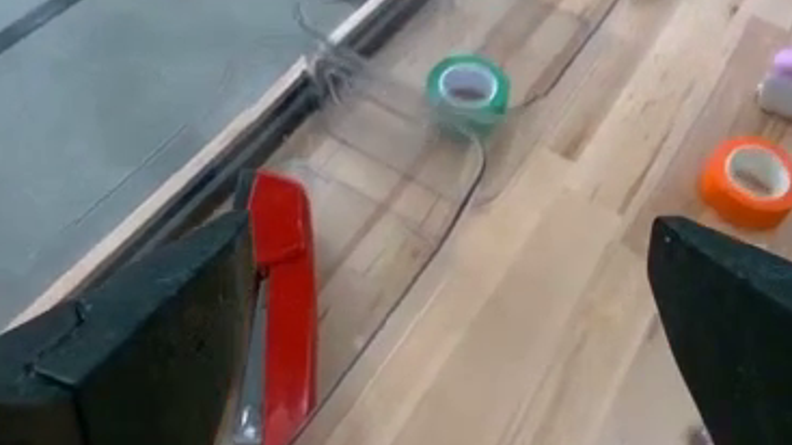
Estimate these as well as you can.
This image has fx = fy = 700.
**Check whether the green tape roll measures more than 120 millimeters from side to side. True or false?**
false

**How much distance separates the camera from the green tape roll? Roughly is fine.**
542 millimeters

